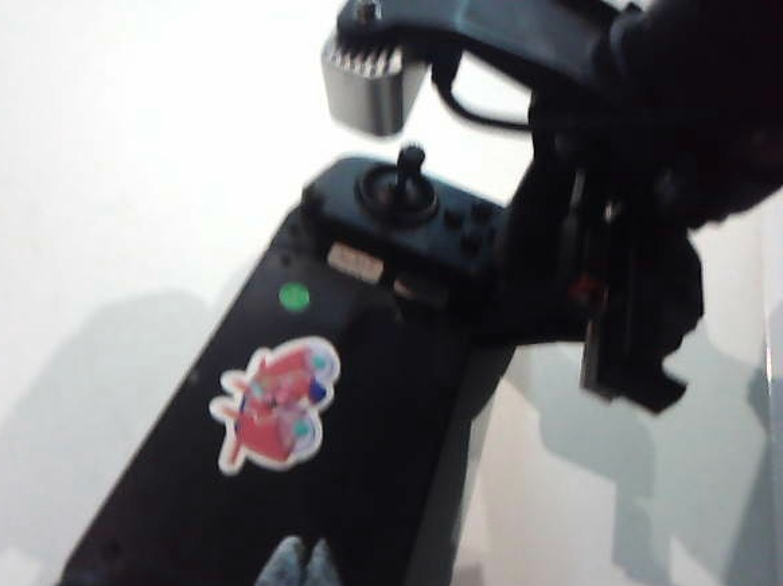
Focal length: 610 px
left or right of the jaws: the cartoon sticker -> Left
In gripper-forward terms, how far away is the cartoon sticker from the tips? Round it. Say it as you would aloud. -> Eight centimetres
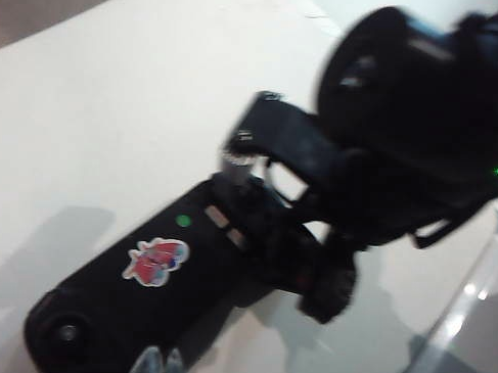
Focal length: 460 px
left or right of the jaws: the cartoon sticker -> Left
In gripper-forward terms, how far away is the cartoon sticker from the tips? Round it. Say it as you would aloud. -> Twenty-one centimetres
